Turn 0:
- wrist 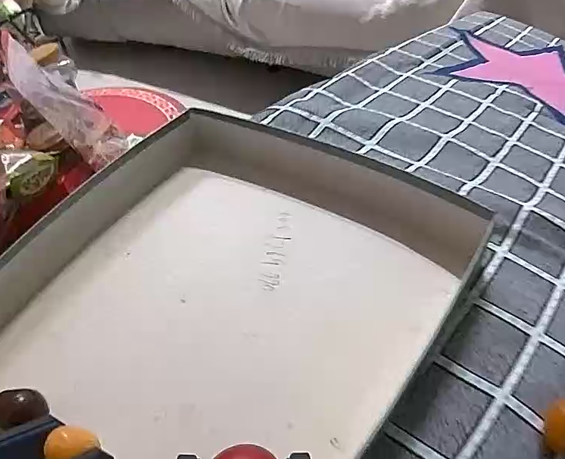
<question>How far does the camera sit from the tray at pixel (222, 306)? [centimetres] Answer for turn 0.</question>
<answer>22.6 cm</answer>
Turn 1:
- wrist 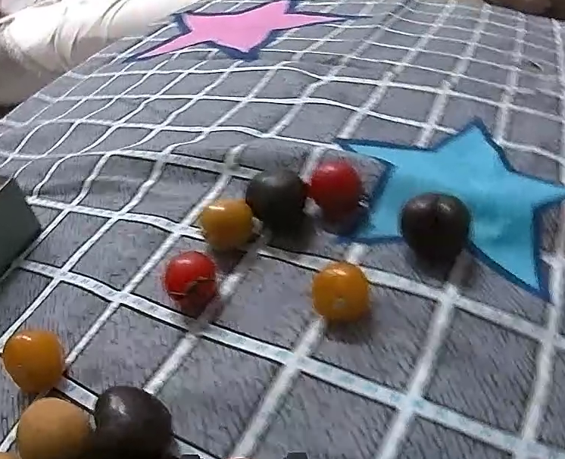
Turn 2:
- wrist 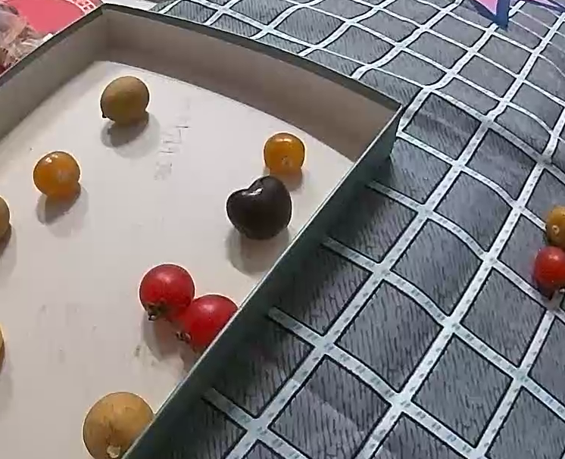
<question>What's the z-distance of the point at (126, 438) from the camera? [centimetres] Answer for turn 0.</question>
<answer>17.7 cm</answer>
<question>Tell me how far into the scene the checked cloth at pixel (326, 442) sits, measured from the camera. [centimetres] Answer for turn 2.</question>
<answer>16.2 cm</answer>
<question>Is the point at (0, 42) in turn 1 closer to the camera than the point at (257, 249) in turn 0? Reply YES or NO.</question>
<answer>NO</answer>
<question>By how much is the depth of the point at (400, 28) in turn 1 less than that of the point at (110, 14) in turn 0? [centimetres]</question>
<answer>144.0 cm</answer>
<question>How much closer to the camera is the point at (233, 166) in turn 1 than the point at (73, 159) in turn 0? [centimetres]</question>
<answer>45.8 cm</answer>
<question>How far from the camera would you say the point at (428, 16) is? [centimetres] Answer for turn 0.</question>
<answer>93.9 cm</answer>
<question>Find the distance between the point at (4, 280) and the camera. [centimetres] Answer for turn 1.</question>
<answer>20.1 cm</answer>
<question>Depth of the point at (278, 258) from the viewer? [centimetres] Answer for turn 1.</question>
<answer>18.4 cm</answer>
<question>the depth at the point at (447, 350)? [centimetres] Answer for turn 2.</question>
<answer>18.3 cm</answer>
